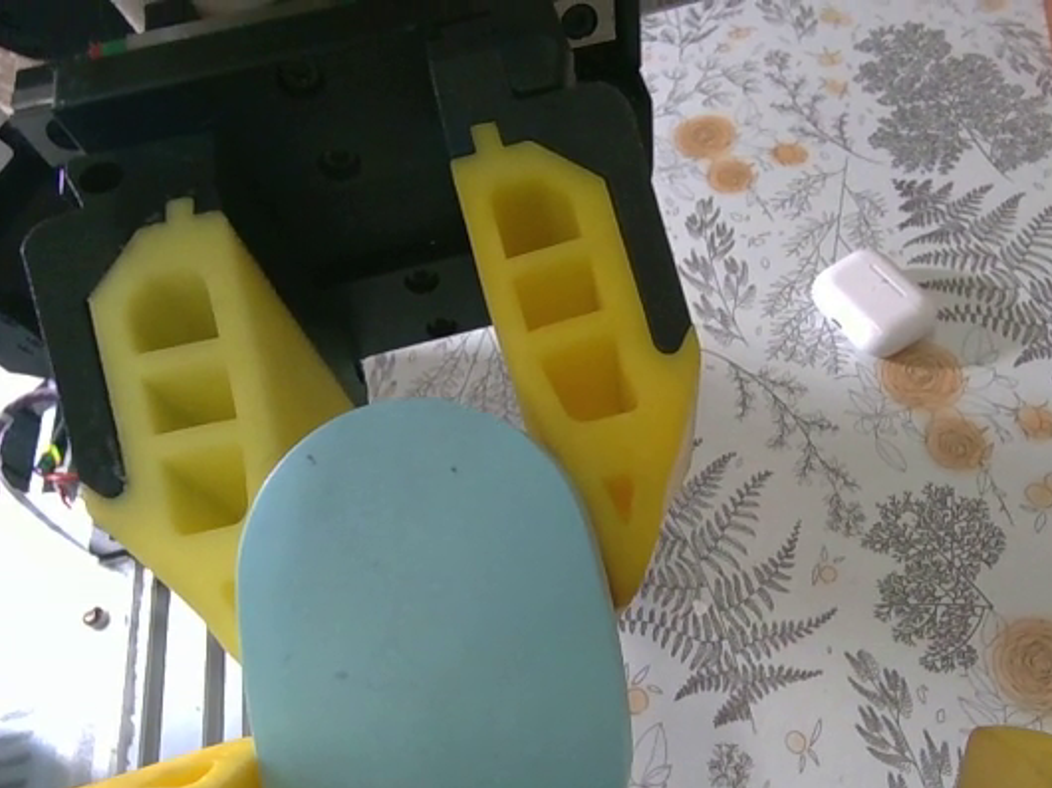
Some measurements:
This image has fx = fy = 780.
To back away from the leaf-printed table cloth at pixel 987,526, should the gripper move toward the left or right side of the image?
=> Left
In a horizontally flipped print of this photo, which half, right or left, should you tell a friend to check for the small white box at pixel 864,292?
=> Left
